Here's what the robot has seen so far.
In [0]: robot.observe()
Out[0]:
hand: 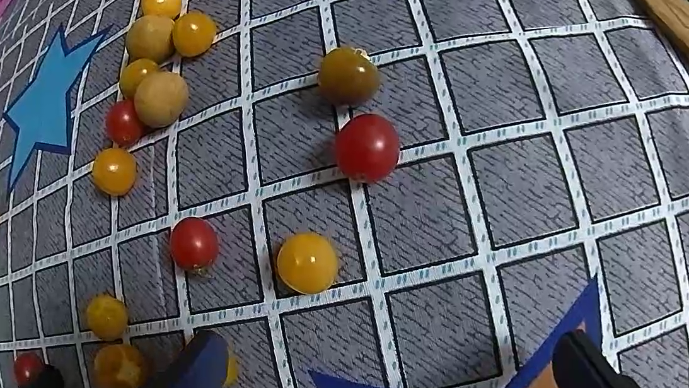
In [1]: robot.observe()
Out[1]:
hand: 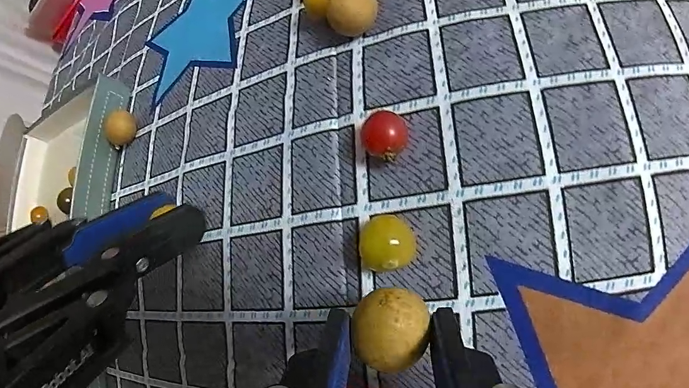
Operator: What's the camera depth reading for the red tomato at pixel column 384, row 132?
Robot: 151mm from the camera.
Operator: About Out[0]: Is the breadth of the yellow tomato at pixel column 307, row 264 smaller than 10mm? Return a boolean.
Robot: False
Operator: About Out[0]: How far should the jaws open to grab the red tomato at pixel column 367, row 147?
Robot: My estimate is 23mm.
